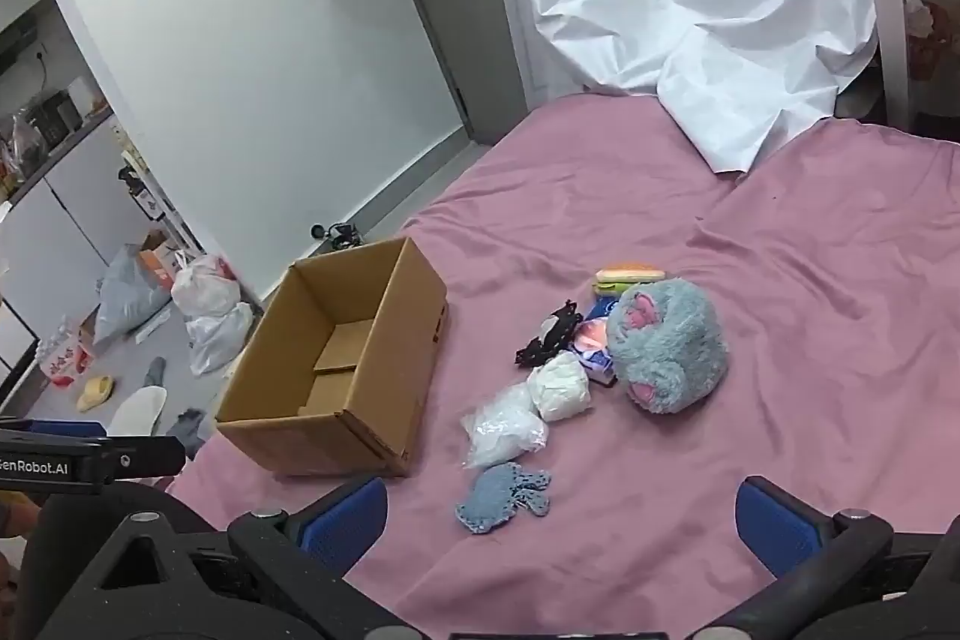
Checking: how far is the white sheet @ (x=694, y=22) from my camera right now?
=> 717 mm.
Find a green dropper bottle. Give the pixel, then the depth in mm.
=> Not in view.
